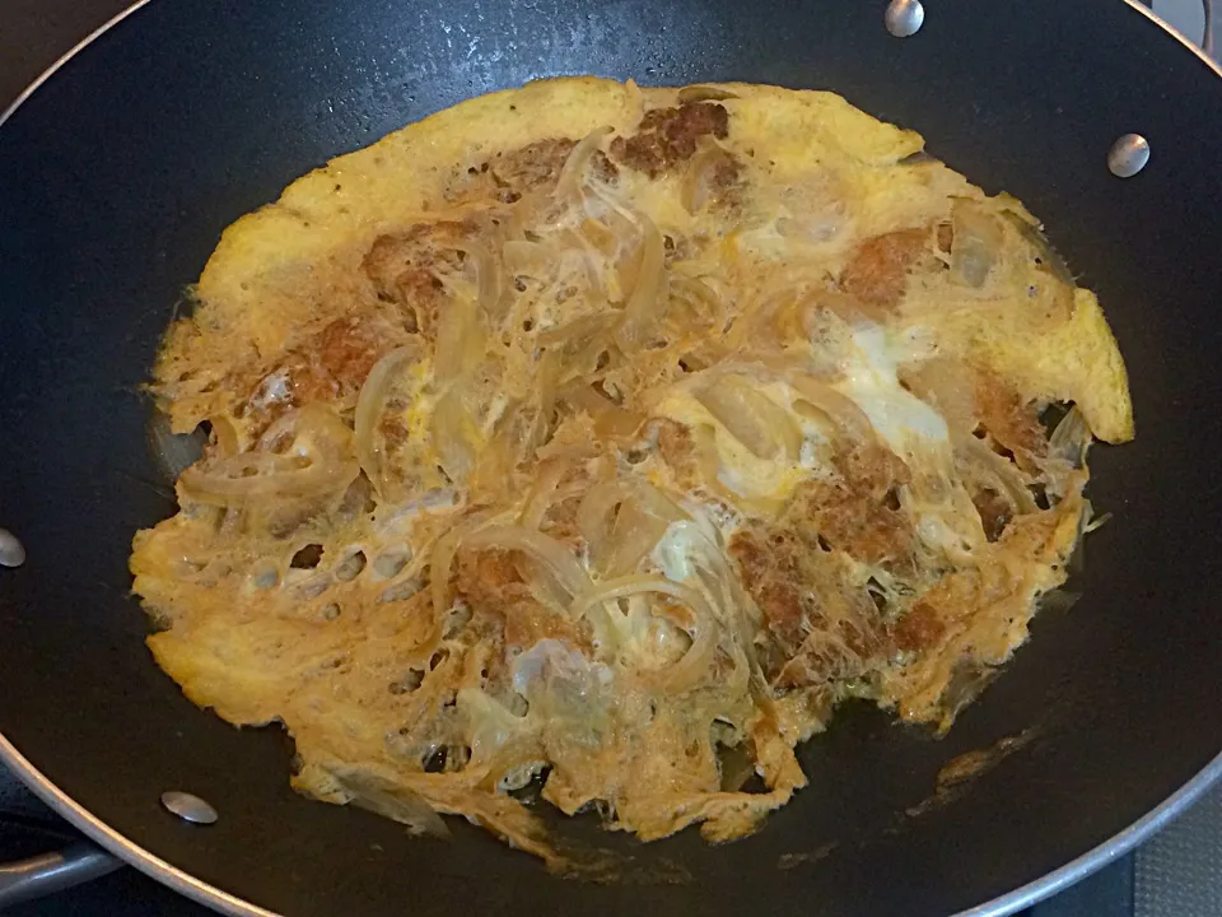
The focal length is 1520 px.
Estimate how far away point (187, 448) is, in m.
0.38
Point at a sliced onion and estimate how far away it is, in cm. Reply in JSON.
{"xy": [283, 468], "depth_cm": 36.4}
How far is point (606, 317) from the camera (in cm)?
38.2
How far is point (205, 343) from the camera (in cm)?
39.1
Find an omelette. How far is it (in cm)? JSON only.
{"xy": [620, 452], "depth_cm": 35.9}
